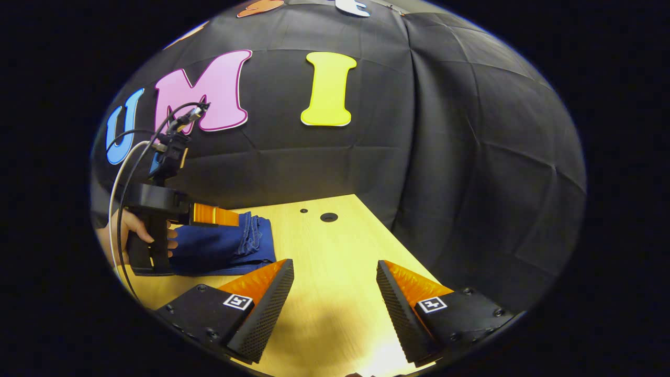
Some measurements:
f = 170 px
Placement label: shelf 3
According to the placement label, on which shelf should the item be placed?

Shelf 3

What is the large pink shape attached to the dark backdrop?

A letter M

In the actual world, point x=300, y=298 is how far from the folded jeans near x=230, y=246? No need to be exact.

approx. 7 inches

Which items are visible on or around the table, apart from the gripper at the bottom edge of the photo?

Folded blue fabric, a hand, a second gripper device, cables, wall letters and a black curtain

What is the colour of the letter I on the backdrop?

The letter I is yellow.

